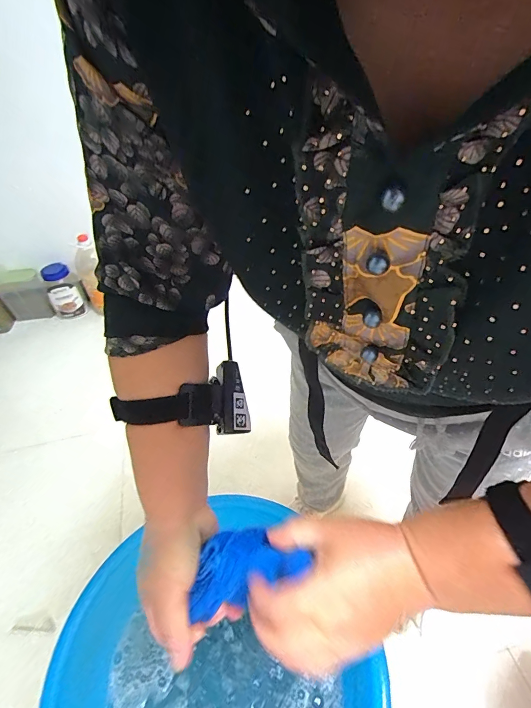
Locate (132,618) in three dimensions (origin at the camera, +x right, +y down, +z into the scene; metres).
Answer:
(-0.187, 0.372, 0.513)

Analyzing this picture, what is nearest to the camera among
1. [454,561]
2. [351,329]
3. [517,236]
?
[517,236]

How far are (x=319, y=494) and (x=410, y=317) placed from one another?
0.763m

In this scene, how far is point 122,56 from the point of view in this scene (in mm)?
163

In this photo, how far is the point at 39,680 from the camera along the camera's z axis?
0.756 meters

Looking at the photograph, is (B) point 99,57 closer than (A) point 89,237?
Yes

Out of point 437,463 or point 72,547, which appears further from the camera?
point 72,547

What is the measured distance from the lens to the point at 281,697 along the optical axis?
45.1cm

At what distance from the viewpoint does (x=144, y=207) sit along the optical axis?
0.227m

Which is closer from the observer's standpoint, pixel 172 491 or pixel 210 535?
pixel 172 491

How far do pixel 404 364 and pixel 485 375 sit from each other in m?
0.037

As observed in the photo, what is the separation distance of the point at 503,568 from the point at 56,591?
1.036 meters

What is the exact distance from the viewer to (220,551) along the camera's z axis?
29.0cm

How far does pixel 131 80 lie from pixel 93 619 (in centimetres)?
56.6

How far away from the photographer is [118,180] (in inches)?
8.62

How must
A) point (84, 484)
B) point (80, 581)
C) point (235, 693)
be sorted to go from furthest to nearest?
point (84, 484)
point (80, 581)
point (235, 693)

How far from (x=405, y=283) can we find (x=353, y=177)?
0.167ft

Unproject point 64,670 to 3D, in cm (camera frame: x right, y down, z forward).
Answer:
(-23.0, 36.2, 41.6)

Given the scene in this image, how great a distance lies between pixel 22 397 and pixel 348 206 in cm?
159.1

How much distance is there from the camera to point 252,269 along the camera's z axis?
222 millimetres

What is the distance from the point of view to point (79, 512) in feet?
3.406

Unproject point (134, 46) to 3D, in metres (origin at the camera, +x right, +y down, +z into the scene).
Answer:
(-0.057, -0.135, 0.159)

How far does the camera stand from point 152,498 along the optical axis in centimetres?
29.2
